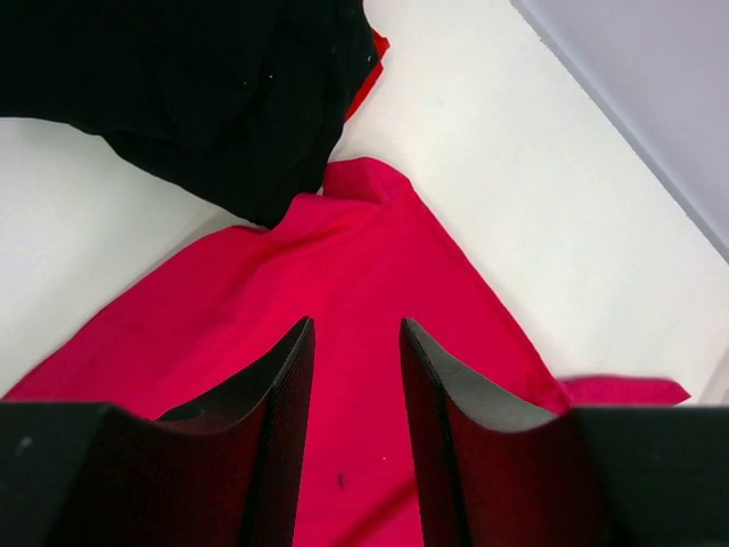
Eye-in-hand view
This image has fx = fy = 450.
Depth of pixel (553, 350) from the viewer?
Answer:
Approximately 54.2 cm.
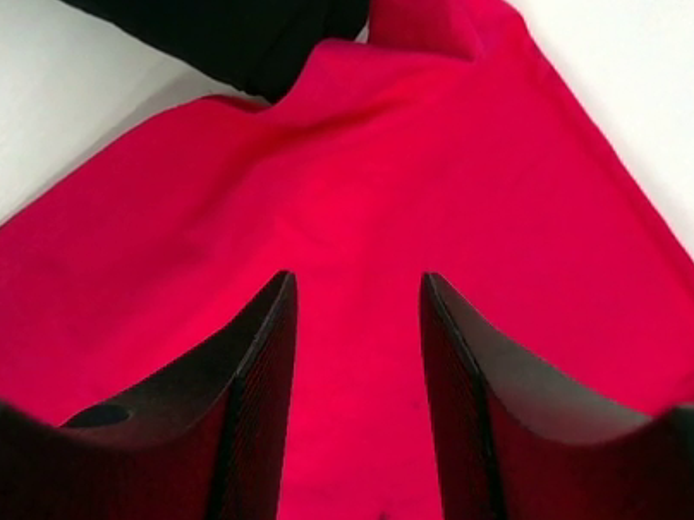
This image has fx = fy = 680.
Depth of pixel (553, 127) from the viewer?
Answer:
Approximately 39.7 cm.
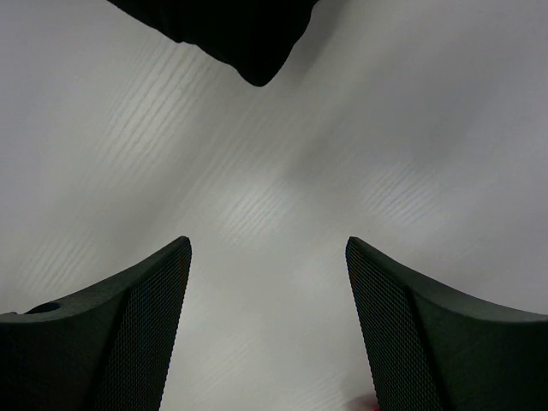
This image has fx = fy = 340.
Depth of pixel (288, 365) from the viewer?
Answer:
Approximately 26.6 cm.
